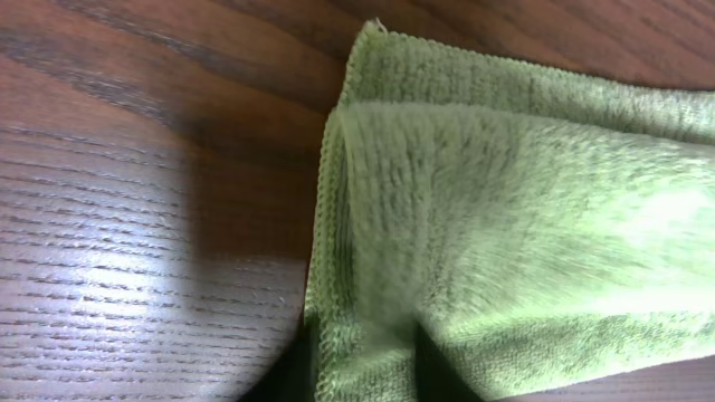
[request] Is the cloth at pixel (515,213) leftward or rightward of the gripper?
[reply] right
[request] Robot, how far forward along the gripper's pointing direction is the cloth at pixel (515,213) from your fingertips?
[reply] 0.031 meters
